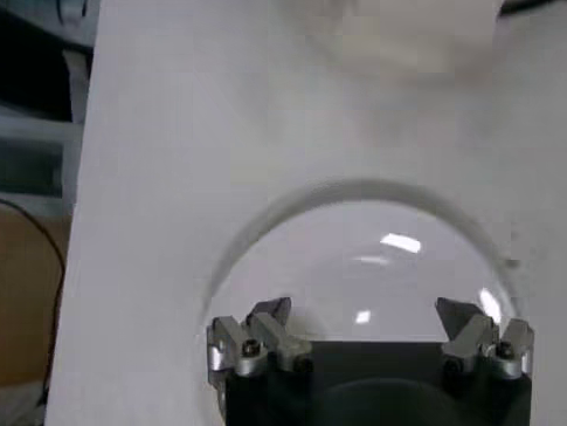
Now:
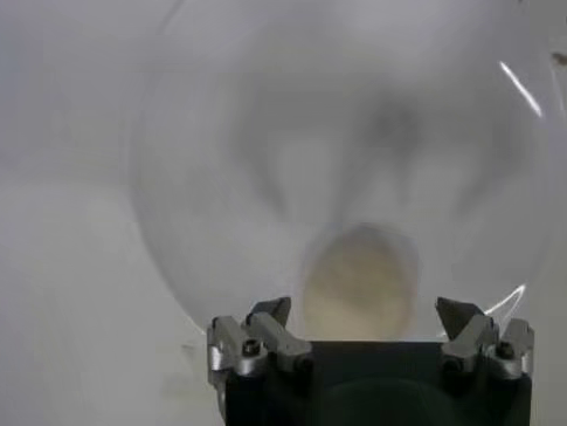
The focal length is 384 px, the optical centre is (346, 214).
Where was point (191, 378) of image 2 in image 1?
out of view
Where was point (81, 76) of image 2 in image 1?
[166, 291]
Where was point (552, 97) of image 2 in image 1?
[520, 284]
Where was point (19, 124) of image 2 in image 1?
[120, 329]
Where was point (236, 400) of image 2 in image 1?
on the gripper
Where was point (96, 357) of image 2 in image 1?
out of view
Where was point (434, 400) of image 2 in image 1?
on the gripper
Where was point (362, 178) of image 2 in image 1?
hidden
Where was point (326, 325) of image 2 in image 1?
out of view
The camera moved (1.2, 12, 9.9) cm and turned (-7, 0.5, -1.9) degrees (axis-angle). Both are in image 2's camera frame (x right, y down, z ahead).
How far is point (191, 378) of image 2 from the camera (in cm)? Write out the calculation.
Same point in image 1: out of view, so can't triangulate
Estimated depth ≈ 29.5 cm
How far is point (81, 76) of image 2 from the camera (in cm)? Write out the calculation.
Same point in image 1: (166, 291)
Lens distortion: small
Corrected for the turn = (166, 291) rotated by (7, -0.5, 1.9) degrees = (163, 237)
Parallax in y = 237 - 76 = 161 px
Pixels from centre = 237 - 214 = 23 px
Depth = (focal length × move down - pixels from centre × move ahead) / parallax = (384 × 12 - 23 × 9.9) / 161 = (4608 - 227.7) / 161 = 4380.3 / 161 = 27.2 cm
